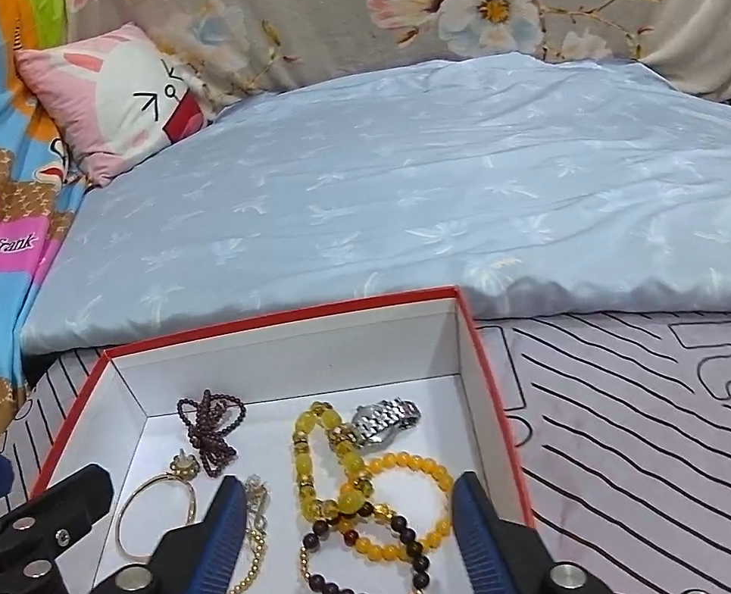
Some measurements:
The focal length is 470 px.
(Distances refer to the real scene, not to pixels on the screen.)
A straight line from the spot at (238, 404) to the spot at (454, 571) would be 6.9 in long.
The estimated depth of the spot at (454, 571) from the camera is 7.2 in.
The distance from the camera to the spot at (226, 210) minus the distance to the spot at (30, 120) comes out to -6.6 in.
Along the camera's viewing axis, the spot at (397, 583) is 7.2 in out.
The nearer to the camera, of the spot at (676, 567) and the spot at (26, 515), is the spot at (26, 515).
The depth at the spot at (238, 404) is 11.5 in.
